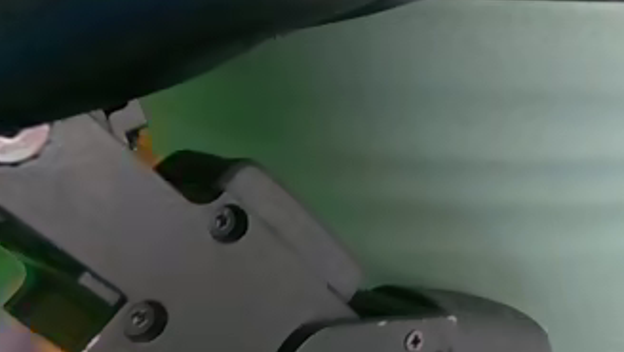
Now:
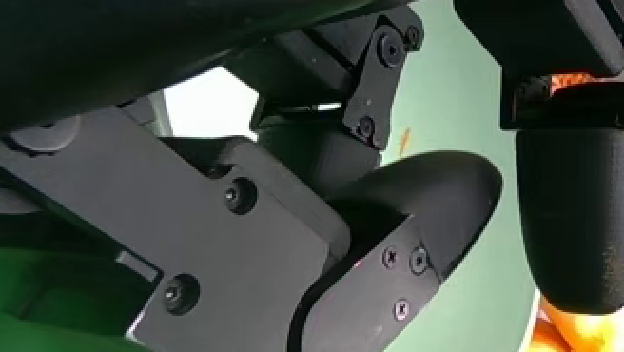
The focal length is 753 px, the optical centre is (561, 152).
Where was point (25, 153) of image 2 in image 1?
on the gripper
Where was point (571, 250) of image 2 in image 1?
moved
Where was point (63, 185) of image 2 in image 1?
on the gripper
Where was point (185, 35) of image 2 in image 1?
on the gripper
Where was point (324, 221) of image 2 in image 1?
on the gripper
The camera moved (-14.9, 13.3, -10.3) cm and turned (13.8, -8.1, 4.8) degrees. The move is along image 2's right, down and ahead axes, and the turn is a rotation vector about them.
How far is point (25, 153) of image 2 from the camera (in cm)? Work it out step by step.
In image 1: it moves with the camera, so can't triangulate
Depth ≈ 6.6 cm
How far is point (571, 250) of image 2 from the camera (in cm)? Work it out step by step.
In image 1: it moved, so can't triangulate
Depth ≈ 13.5 cm
